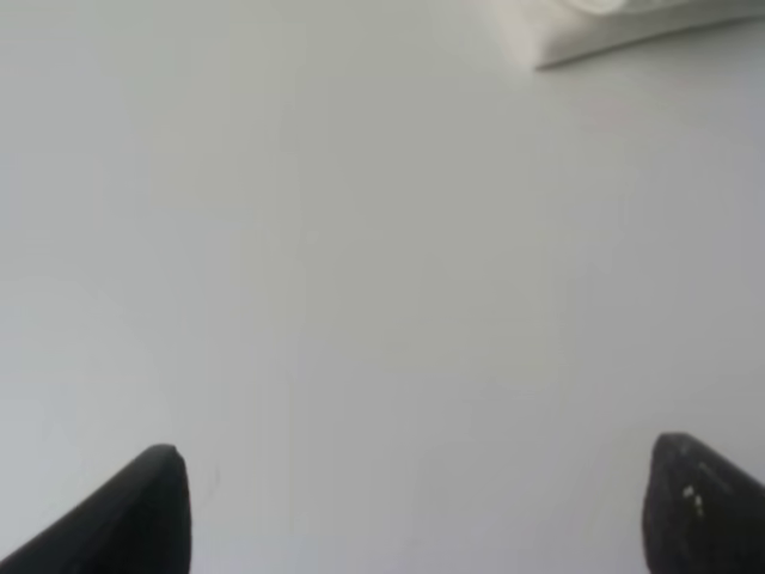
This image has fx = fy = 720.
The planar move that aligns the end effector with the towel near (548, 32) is 0.088 metres to the right and 0.049 metres up.
